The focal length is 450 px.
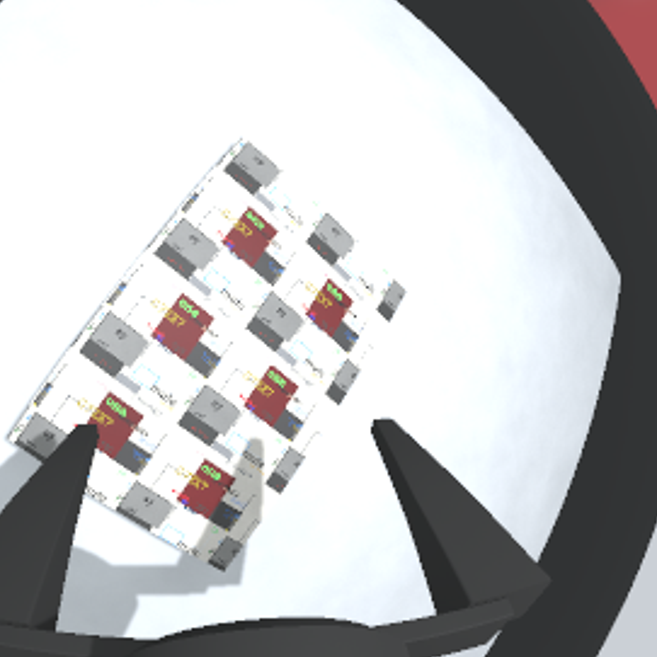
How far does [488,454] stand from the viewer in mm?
403

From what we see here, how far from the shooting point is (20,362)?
0.206m

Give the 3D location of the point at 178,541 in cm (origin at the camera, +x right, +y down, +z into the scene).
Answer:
(-8.4, 12.8, 23.7)

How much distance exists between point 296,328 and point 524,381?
0.899 feet

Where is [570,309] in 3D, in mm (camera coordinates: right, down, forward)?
(291, -25, 490)

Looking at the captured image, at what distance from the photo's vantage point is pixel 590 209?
225.9cm

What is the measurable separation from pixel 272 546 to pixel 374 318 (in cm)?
17.1

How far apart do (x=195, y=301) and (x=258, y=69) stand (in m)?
0.182

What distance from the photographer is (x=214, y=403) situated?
0.825 ft

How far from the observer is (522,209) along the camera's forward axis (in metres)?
0.443

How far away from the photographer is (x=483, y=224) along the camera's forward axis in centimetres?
40.5

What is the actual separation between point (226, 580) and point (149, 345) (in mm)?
169

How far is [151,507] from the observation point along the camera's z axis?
0.229 m

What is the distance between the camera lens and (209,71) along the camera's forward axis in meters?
0.271
